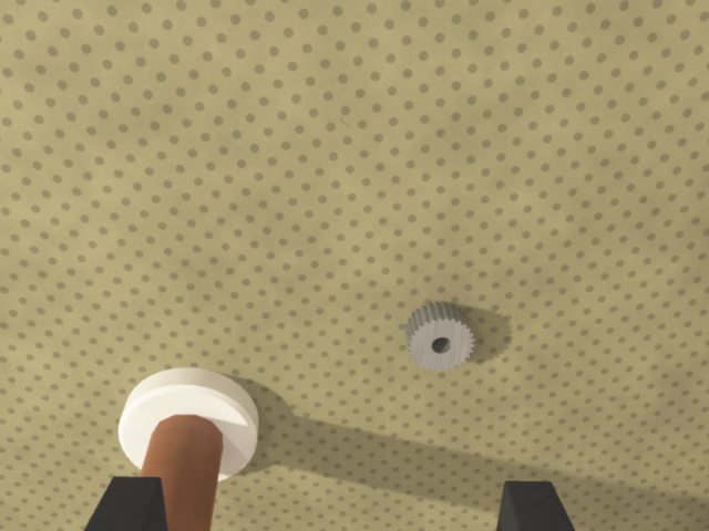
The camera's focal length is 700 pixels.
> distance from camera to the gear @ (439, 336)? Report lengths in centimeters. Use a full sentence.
From the viewpoint of this photo, the gear @ (439, 336) is 43 cm away.
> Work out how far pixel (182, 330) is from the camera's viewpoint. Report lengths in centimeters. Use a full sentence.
The estimated depth of pixel (182, 330) from the camera is 44 cm.
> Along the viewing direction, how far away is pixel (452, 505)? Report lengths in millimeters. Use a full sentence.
Measured from the camera, pixel (452, 505) is 533 mm away.
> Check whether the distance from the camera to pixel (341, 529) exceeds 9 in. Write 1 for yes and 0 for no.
1
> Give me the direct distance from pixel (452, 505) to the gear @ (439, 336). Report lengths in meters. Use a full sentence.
The distance from pixel (452, 505) to the gear @ (439, 336) is 0.17 m.
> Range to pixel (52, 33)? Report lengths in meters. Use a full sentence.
Looking through the camera, pixel (52, 33) is about 0.35 m away.
